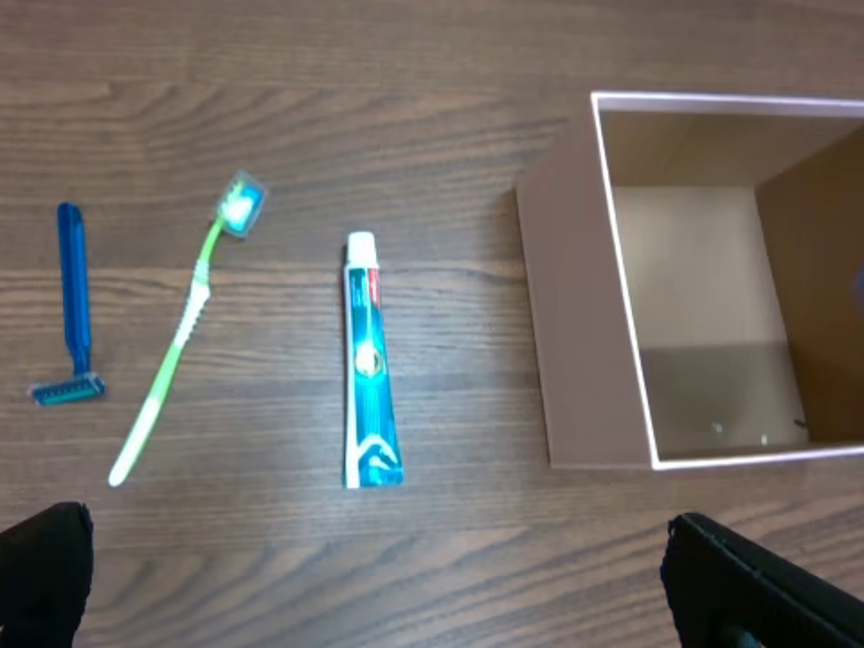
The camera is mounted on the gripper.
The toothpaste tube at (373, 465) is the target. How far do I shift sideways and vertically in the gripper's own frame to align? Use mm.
left by 4 mm and down by 138 mm
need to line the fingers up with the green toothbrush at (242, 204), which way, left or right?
left
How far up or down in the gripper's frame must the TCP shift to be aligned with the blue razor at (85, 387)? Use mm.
down by 93 mm
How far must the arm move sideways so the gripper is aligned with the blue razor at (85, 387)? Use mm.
left by 157 mm
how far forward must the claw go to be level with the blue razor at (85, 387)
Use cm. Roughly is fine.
19 cm
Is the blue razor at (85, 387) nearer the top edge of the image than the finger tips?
yes
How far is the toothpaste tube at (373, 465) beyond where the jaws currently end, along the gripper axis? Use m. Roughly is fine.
0.18 m
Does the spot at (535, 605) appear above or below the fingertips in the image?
below
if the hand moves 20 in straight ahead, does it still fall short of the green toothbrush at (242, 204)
no
